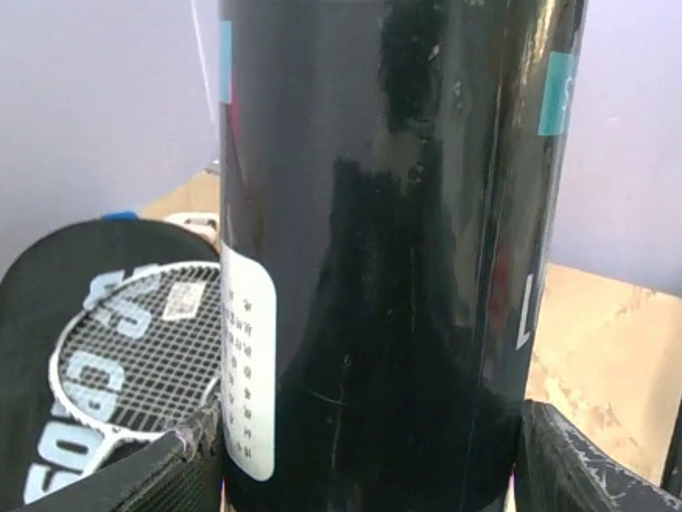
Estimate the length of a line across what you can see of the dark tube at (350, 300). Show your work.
Physical span ≈ 5.3 cm
Edges: (226, 300), (537, 300)
Apparent span = 537 - 226 = 311 px
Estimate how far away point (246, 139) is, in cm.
10.0
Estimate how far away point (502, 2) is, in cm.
8.8
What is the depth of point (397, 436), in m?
0.11
